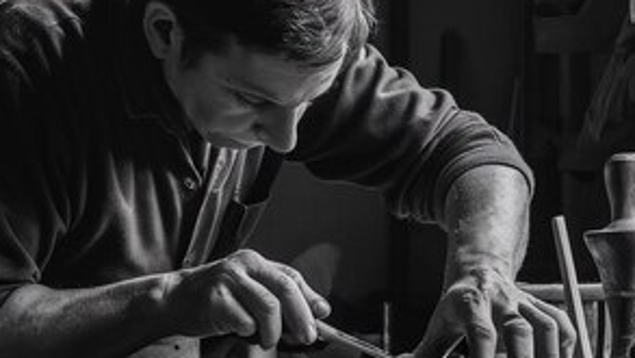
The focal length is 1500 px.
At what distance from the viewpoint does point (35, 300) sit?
2.01 m

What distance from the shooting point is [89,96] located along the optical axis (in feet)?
7.16

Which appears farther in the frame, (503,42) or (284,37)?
(503,42)

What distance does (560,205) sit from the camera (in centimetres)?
585

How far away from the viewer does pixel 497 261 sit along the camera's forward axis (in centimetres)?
215

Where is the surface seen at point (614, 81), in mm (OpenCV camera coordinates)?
(697, -229, 3523)

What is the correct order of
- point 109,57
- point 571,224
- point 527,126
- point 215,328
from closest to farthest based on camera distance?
1. point 215,328
2. point 109,57
3. point 571,224
4. point 527,126

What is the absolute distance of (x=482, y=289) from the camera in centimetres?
193

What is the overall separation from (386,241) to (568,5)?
6.04 ft

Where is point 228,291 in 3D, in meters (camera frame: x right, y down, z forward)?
(-0.11, 0.13, 1.78)

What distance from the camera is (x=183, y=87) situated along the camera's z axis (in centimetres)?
213

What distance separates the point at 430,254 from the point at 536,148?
0.70 metres

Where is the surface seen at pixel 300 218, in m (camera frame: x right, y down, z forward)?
(-0.08, 0.17, 6.53)

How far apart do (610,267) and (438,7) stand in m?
4.46

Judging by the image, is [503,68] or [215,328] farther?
[503,68]

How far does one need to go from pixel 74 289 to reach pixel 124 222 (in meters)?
0.17

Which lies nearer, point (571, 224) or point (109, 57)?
point (109, 57)

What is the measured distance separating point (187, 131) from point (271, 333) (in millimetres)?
572

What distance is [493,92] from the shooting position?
6517 mm

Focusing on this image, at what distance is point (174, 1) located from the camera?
2071 millimetres

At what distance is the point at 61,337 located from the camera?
1.98 m

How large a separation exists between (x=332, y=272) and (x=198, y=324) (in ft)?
14.7

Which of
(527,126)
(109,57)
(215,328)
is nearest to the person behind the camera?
(215,328)
